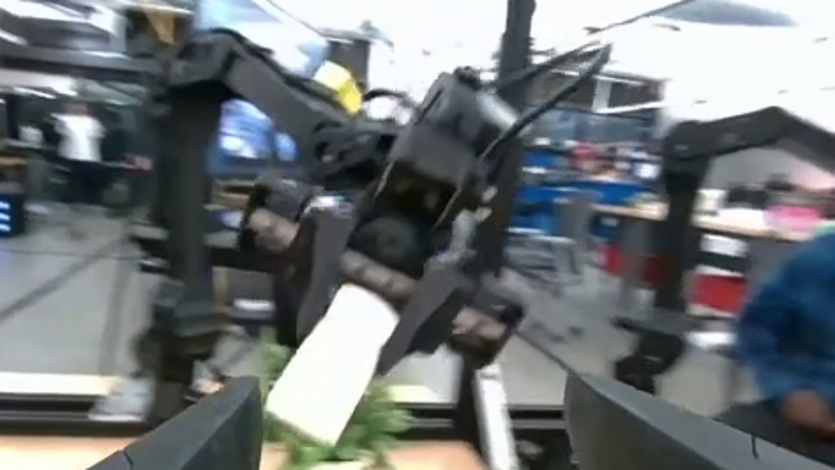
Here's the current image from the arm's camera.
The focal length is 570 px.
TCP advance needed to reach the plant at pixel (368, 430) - 32.9cm
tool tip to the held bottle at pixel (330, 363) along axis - 15.6cm
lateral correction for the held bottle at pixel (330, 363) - Left
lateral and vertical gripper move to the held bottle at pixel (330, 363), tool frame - Left 2.4cm and down 7.4cm
